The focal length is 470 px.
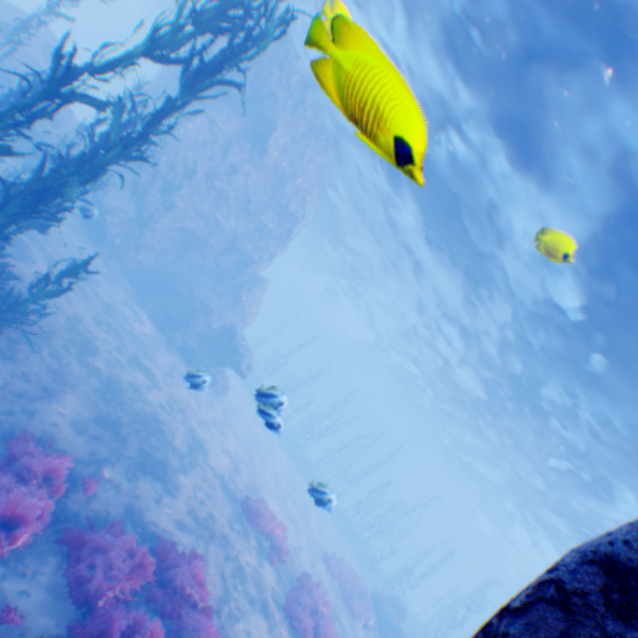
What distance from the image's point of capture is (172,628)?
777 cm

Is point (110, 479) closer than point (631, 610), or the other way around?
point (631, 610)

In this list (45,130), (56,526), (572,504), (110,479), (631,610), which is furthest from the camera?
(572,504)

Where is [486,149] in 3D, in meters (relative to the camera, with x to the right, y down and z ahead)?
(5.10, -4.99, 14.92)

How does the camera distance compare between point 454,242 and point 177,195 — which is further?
point 177,195

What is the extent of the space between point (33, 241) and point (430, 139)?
13.4 m

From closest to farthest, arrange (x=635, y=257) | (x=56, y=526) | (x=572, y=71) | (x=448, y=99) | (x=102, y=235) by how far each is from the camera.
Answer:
(x=56, y=526) < (x=572, y=71) < (x=635, y=257) < (x=448, y=99) < (x=102, y=235)

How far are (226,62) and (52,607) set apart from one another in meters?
9.36

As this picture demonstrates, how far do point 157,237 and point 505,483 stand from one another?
97.6 feet

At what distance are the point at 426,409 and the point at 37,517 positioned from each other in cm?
4066

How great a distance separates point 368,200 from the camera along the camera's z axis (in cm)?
2645

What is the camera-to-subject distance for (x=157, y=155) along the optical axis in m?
21.7

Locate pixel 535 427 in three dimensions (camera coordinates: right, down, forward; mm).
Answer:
(11135, 5638, 23372)

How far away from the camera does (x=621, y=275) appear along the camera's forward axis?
41.2ft

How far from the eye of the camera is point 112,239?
2214cm

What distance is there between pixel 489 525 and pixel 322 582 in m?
39.3

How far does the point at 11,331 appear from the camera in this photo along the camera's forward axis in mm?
11067

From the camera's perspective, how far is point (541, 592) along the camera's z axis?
1945mm

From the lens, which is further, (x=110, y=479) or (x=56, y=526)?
(x=110, y=479)

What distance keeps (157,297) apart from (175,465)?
13007mm

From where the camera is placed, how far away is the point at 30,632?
6.12 metres

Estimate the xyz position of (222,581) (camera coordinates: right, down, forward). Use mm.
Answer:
(-2258, 6154, 10426)

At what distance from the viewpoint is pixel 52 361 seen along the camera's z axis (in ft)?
38.2
